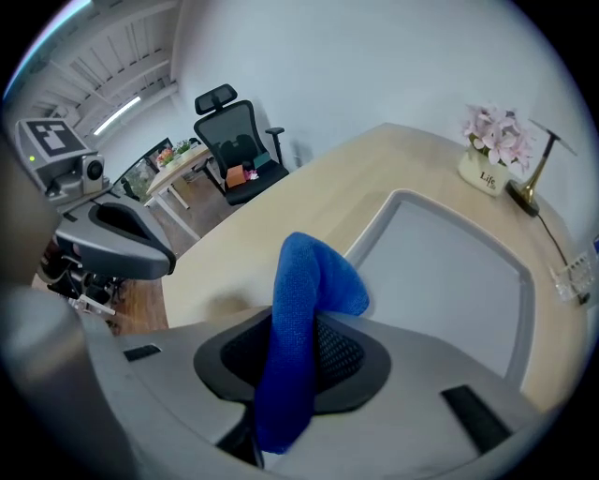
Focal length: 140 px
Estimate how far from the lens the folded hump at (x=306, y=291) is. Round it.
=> ~10 cm.
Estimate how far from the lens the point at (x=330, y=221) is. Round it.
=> ~20 cm.
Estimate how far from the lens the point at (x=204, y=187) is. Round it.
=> ~243 cm.
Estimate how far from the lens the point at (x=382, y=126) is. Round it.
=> ~47 cm.
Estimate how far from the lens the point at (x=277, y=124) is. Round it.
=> ~105 cm.
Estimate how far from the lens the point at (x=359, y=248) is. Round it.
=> ~14 cm.
